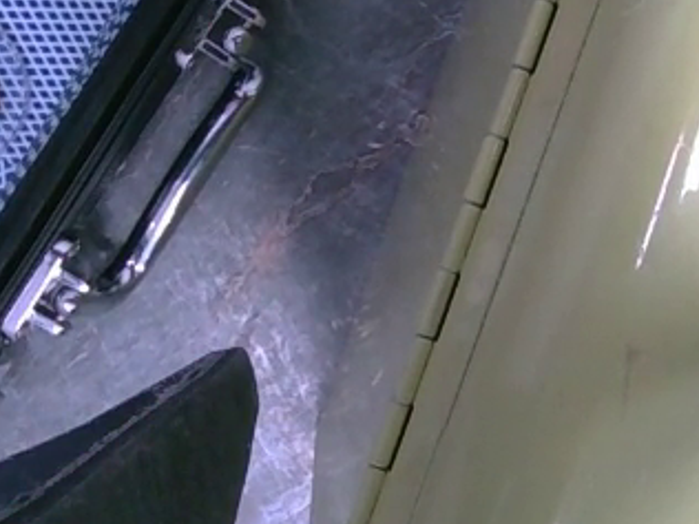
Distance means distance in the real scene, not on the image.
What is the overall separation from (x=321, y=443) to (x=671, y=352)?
0.704 feet

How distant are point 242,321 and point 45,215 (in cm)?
7.6

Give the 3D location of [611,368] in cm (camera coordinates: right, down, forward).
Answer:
(4.1, 1.7, 14.5)

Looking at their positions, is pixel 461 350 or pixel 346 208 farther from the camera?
pixel 346 208

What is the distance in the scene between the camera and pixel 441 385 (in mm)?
163

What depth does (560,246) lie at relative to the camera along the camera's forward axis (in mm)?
148

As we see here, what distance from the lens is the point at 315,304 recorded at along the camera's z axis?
0.346 meters

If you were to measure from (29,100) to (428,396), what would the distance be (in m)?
0.192

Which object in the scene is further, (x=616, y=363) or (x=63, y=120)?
(x=63, y=120)

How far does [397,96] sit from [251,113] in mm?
50

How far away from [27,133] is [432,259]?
178 mm

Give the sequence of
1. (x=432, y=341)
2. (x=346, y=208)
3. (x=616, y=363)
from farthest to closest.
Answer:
(x=346, y=208), (x=432, y=341), (x=616, y=363)

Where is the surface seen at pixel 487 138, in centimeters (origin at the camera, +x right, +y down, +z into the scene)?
(2.4, -2.2, 16.5)

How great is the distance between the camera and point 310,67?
33.4cm

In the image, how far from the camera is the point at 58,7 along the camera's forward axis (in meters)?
0.308

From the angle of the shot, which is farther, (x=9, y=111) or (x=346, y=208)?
(x=346, y=208)

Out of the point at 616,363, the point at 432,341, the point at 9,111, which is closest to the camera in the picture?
the point at 616,363

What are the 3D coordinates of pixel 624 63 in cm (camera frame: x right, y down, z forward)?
(4.3, -3.1, 14.4)

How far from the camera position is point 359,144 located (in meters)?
0.338

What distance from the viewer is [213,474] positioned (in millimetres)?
136

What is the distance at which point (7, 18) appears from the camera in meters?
0.307

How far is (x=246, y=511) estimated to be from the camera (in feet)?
1.170

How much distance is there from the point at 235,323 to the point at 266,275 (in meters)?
0.020
